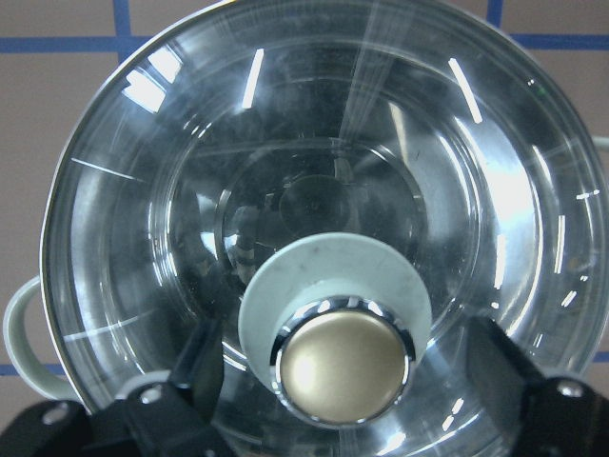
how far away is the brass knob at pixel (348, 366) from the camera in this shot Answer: 136 mm.
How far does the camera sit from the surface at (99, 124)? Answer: 179 mm.
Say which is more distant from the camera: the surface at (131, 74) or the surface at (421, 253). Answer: The surface at (421, 253).
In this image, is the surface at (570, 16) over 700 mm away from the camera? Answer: No.
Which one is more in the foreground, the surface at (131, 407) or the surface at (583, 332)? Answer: The surface at (131, 407).
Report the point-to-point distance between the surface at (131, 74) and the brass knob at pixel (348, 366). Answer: 138 mm.
